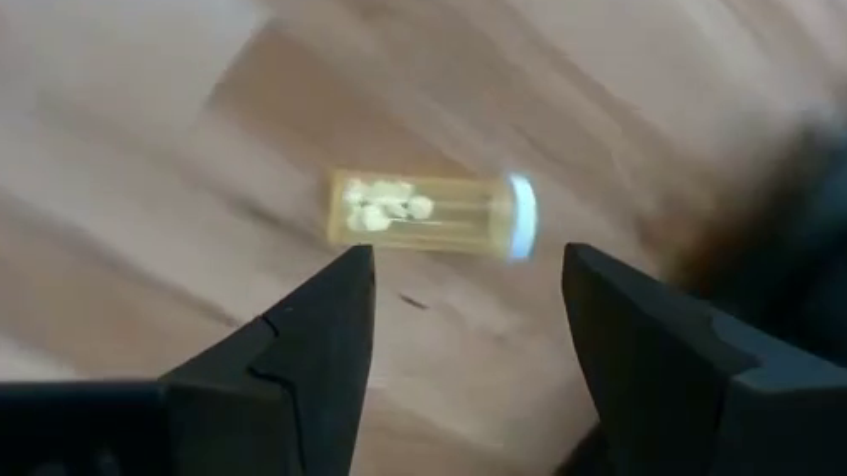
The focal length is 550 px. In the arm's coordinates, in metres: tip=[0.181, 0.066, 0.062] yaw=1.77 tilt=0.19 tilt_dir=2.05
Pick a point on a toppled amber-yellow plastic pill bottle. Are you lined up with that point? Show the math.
Toppled amber-yellow plastic pill bottle: at (432, 212)
Going straight down, the gripper lands at: (414, 156)
Gap right in the image ~ 0.006 m
Gap up in the image ~ -0.021 m
Image right, in the arm's axes = (cos(yaw), sin(yaw)) = (cos(1.77), sin(1.77)) = (-0.198, 0.980)
Image up, in the arm's axes = (-sin(yaw), cos(yaw)) = (-0.980, -0.198)
Move = gap right * image right + gap up * image up = 0.006 * (-0.198, 0.980) + (-0.021) * (-0.980, -0.198) = (0.019, 0.010) m
Target = tip + move = (0.181, 0.066) + (0.019, 0.010) = (0.200, 0.076) m
Distance to move = sqrt(0.019**2 + 0.010**2) = 0.021 m
Lined up (within 0.02 m)? 0.021 >= 0.02, so no
